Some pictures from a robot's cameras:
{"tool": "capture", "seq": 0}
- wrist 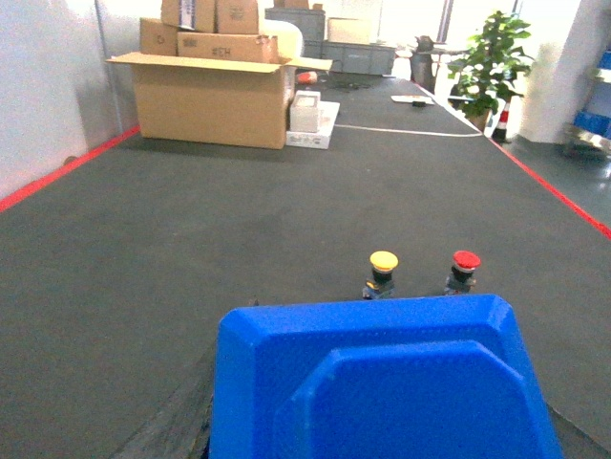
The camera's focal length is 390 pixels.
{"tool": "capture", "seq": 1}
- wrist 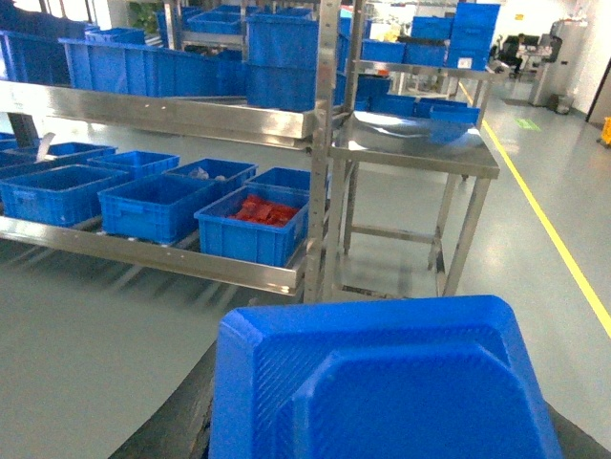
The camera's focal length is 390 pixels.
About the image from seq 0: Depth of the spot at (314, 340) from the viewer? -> 6.5 cm
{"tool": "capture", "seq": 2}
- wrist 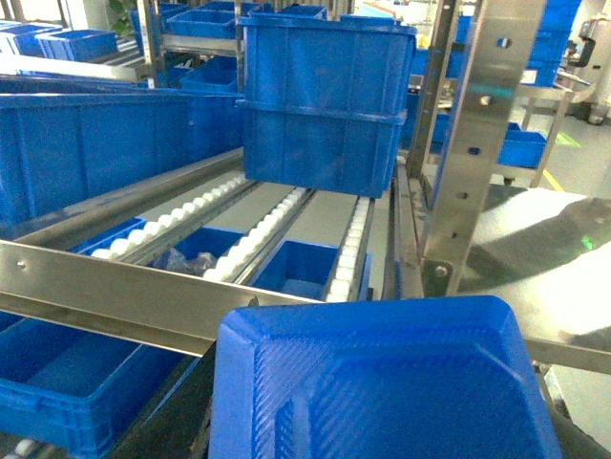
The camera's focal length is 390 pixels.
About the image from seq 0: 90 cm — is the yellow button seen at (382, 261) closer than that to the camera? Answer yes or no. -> Yes
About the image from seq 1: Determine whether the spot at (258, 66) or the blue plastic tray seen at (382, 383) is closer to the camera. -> The blue plastic tray seen at (382, 383)
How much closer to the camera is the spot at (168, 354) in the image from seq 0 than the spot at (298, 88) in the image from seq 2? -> 28.4 cm
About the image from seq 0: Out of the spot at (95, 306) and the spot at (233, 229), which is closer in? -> The spot at (95, 306)
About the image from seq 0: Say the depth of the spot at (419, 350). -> 6.2 cm
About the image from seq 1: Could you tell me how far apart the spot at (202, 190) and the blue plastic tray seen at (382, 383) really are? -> 176.6 cm
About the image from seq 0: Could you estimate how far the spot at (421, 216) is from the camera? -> 88.5 cm
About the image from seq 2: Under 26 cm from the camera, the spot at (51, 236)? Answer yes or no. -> No
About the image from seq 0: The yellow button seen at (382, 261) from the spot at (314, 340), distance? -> 50.4 cm
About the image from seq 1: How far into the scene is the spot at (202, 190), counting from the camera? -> 173.4 cm
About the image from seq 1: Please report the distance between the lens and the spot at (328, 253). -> 152.1 cm
